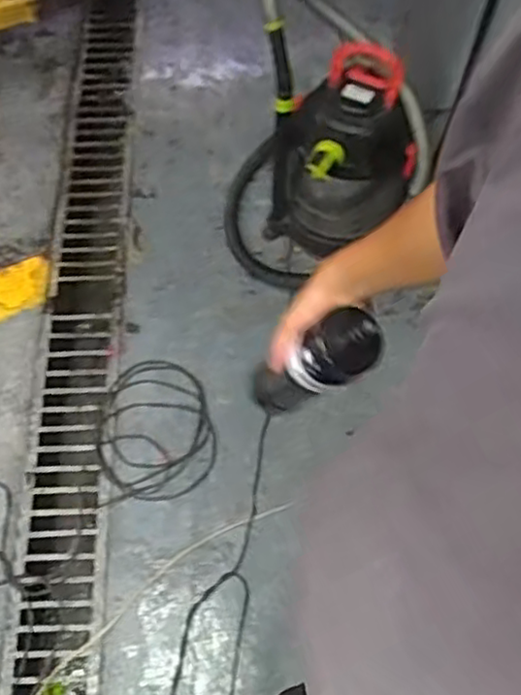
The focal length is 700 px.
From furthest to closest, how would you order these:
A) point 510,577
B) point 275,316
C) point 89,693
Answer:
point 275,316 > point 89,693 > point 510,577

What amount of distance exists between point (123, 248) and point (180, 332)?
0.332m

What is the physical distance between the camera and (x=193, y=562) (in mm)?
1541

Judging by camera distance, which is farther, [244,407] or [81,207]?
[81,207]

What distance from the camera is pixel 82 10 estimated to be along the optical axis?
2203 mm

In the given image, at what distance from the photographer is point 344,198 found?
5.550 ft

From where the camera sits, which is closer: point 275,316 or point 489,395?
point 489,395

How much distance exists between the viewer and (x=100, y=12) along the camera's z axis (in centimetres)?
223.3

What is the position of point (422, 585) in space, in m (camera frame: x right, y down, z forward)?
(0.091, 0.134, 0.395)

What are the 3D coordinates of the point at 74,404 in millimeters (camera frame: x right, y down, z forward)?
(-467, 142, 1729)

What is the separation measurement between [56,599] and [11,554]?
0.146m

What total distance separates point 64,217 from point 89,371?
1.561 ft

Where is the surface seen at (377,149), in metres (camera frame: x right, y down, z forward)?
(0.260, -0.440, 1.609)

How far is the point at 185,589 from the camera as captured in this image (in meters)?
1.519

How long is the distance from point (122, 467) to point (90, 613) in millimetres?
336

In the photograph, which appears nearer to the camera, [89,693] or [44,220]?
[89,693]

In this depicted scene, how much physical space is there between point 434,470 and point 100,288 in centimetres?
159.1

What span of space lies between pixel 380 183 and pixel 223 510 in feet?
2.764

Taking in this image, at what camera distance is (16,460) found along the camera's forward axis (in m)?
1.652

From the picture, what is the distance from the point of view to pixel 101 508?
1.602m

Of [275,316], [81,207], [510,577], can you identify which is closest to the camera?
[510,577]

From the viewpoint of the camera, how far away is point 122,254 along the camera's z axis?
1.909 metres

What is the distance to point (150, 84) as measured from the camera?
6.997ft
